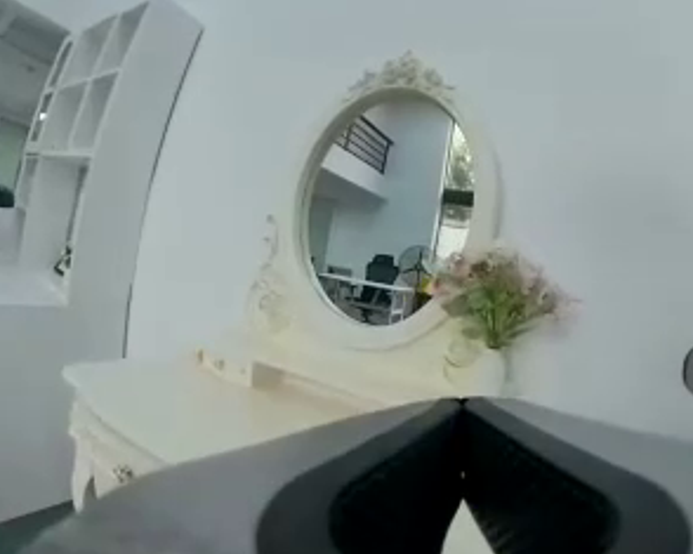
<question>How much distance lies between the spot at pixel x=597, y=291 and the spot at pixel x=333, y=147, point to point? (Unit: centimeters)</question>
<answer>Just about 74.5 centimeters.</answer>
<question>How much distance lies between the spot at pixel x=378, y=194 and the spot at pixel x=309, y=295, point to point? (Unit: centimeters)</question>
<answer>Just about 30.3 centimeters.</answer>
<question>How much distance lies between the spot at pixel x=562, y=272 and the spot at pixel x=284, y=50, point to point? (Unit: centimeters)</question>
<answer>Just about 108.8 centimeters.</answer>
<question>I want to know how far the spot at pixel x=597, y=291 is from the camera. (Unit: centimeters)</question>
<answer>It's roughly 62.7 centimeters from the lens.</answer>
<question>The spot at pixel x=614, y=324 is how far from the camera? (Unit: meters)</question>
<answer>Around 0.611 meters.</answer>
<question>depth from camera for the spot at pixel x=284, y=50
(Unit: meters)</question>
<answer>It's roughly 1.061 meters from the lens.</answer>
